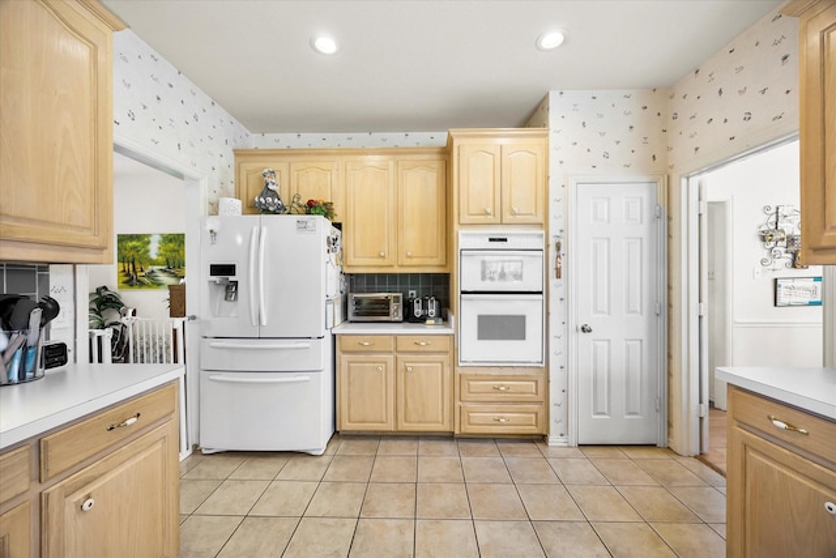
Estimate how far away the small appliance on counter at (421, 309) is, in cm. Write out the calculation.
Edge pixels: (405, 308), (441, 308)
True size ≈ 34.0 cm
Apparent size = 441 - 405 = 36 px
Focal length ≈ 380 px
Distance from the camera = focal length · true size / apparent size = 380 · 34.0 / 36 = 358.9 cm
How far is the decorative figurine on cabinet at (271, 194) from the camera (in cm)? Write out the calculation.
Edge pixels: (265, 168), (279, 214)
True size ≈ 40.3 cm
Apparent size = √((279 - 265)² + (214 - 168)²) = 48 px
Distance from the camera = focal length · true size / apparent size = 380 · 40.3 / 48 = 319.0 cm
